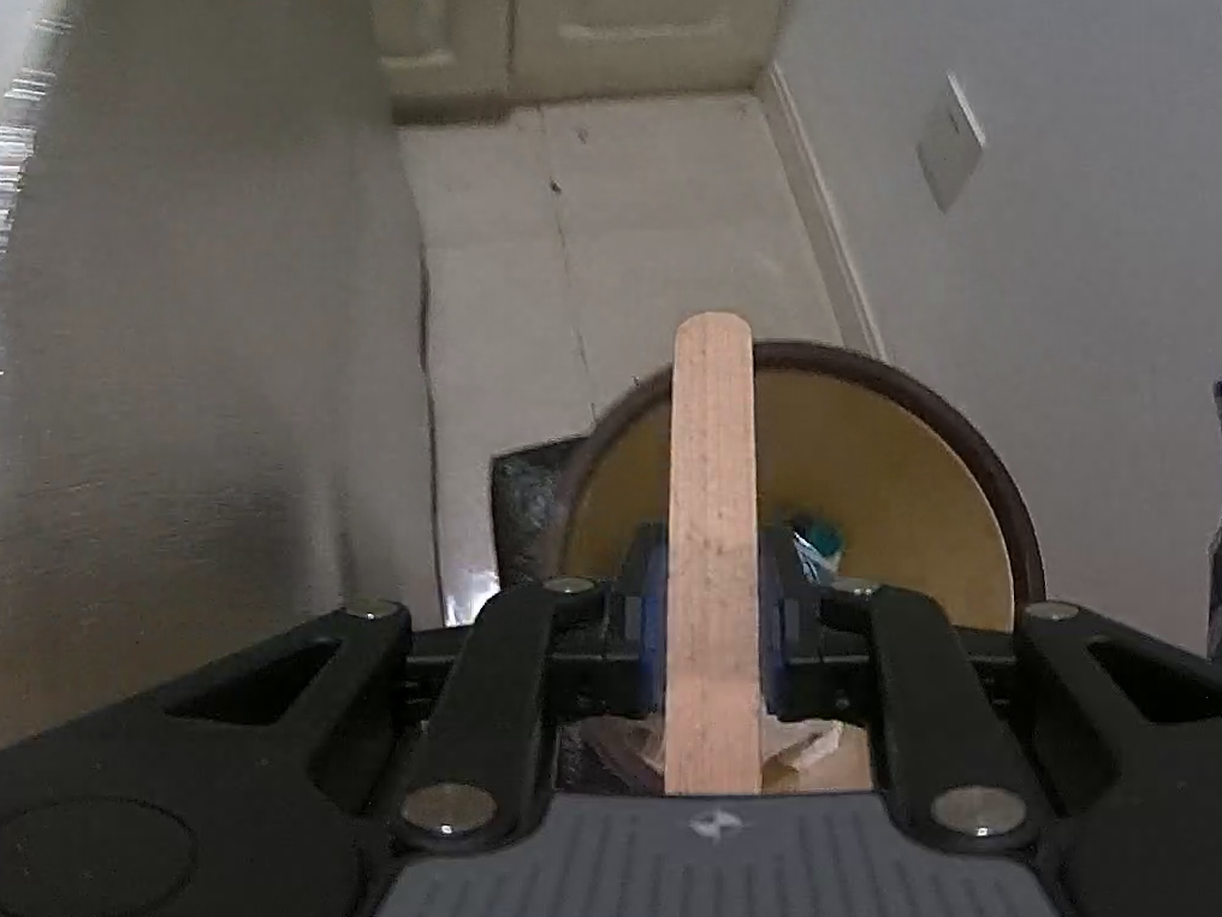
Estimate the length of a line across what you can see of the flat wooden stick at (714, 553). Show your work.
True size ≈ 1.4 cm
Endpoints: (668, 553), (759, 553)
Size in the image = 759 - 668 = 91 px
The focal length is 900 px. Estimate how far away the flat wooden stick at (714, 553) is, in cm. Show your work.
Depth = focal length · true size / size in the image = 900 · 1.4 / 91 = 13.8 cm
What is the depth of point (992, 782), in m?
0.06
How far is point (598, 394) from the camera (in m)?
0.98
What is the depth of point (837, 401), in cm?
47.4
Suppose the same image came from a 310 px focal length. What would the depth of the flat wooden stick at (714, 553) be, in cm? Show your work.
Depth = focal length · true size / size in the image = 310 · 1.4 / 91 = 4.8 cm
